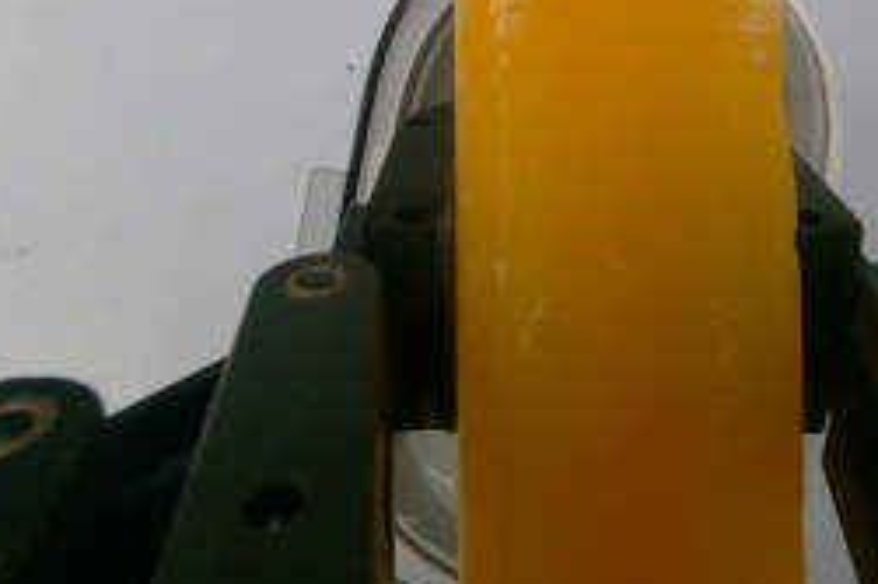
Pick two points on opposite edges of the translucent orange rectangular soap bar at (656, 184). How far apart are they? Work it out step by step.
Physical span ~ 3.4 cm
Edge pixels: (460, 187), (792, 182)
Span in the image = sqrt((792 - 460)**2 + (187 - 182)**2) = 332 px
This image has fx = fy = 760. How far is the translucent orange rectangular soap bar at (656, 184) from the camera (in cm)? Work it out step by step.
Distance = focal length * physical span / span in the image = 760 * 3.4 / 332 = 7.8 cm
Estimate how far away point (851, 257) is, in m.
0.081
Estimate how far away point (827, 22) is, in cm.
18.9
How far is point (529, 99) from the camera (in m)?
0.075
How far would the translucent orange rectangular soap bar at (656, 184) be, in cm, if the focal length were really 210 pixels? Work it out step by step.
Distance = focal length * physical span / span in the image = 210 * 3.4 / 332 = 2.2 cm
